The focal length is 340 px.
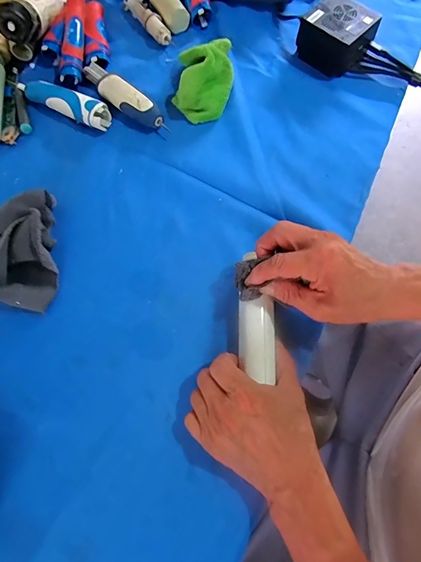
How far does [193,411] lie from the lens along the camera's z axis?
0.303 metres

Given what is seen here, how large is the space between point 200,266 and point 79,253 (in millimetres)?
136

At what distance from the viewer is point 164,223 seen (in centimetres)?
39.6

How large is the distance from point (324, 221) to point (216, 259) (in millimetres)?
130

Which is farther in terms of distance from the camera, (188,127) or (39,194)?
(188,127)

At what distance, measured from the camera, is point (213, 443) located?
0.283 m

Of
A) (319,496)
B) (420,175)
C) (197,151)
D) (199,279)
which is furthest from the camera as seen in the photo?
(420,175)

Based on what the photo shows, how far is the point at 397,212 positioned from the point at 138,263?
948 millimetres

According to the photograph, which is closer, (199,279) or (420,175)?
(199,279)

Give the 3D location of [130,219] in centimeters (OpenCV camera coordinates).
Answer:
(-9.4, -7.2, 39.6)

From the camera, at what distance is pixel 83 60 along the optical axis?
17.39 inches

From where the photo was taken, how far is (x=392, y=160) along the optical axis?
3.616ft

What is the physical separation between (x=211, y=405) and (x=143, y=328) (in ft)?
0.374

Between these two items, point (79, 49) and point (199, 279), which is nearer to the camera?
point (199, 279)

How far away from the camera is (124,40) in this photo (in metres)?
0.485

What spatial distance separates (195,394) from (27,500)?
0.180 metres

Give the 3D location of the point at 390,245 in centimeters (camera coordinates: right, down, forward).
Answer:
(54.5, -10.7, 102.2)

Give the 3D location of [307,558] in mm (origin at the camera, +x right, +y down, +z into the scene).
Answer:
(73, 209, 255)

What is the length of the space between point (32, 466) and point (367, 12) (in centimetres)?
63.1

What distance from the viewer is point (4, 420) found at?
32.6cm

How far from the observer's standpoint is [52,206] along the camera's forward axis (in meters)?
0.391

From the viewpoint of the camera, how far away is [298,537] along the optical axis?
0.848 feet

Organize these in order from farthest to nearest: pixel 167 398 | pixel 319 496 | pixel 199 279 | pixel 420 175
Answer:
pixel 420 175 > pixel 199 279 > pixel 167 398 > pixel 319 496
